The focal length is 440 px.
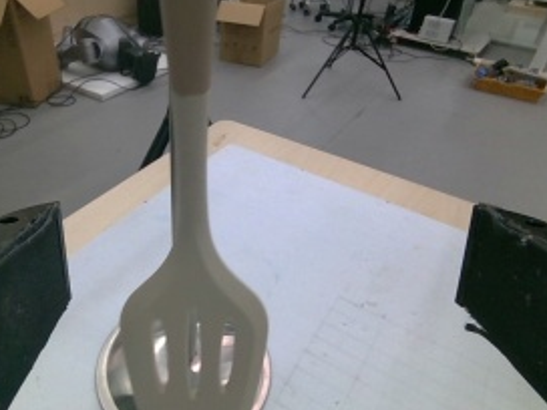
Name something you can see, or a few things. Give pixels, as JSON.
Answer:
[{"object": "spatula", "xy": [194, 292]}]

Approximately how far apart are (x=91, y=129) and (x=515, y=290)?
6.853 ft

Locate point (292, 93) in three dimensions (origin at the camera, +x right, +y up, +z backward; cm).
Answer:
(10.3, 65.1, -257.0)

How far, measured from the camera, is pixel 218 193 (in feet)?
1.898

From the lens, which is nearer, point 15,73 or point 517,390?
point 517,390

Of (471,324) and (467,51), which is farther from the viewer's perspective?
(467,51)

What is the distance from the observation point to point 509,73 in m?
2.873

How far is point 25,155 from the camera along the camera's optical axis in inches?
67.08

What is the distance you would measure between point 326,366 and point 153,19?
3062 mm

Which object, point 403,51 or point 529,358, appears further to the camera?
point 403,51

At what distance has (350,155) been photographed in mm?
2063

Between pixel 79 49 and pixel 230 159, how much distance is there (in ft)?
6.958

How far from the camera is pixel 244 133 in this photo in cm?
74.0

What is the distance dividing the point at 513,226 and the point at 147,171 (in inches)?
23.30

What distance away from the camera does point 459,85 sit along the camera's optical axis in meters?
2.948

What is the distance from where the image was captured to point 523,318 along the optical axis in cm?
7.5

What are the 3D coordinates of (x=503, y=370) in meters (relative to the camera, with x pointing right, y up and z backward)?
(0.204, -0.149, -0.418)

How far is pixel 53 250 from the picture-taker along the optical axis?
7.4 cm
